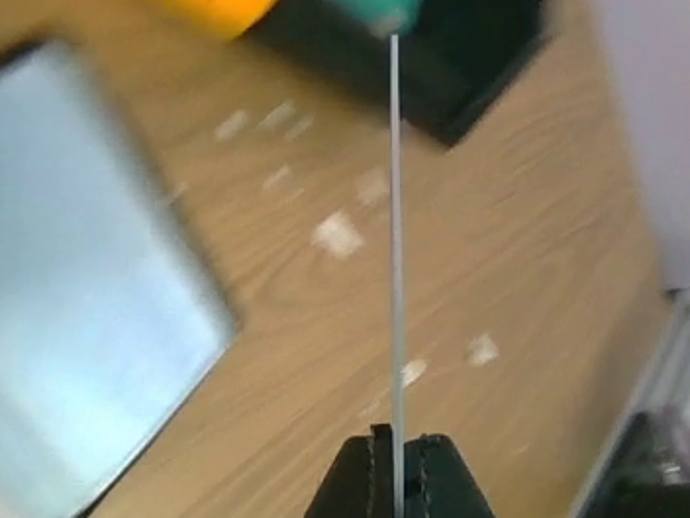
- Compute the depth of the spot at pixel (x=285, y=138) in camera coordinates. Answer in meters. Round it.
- 0.28 meters
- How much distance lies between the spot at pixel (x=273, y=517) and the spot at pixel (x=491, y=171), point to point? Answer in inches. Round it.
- 9 inches
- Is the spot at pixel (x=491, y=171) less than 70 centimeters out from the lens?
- yes
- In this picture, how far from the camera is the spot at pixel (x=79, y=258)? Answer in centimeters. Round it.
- 20 centimeters
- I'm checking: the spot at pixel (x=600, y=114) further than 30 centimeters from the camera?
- yes
